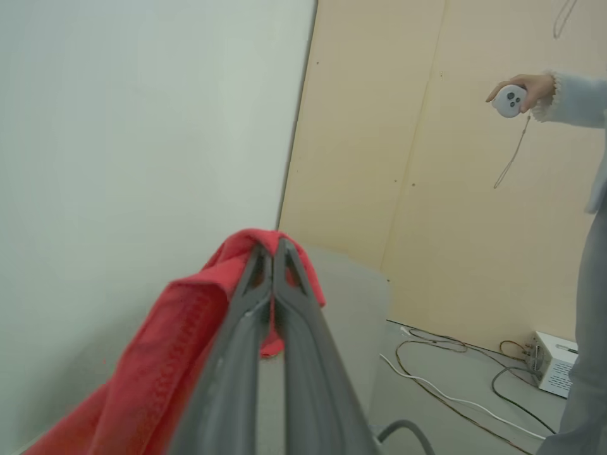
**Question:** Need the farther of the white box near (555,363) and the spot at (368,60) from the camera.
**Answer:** The spot at (368,60)

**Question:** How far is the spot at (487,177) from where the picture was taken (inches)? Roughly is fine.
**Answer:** Approx. 55 in

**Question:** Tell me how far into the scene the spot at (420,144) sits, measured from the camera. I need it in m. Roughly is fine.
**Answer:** Approx. 1.45 m

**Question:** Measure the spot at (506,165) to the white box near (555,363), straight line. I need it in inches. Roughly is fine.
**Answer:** Approx. 32 in

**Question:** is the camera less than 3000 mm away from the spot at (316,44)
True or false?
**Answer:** True

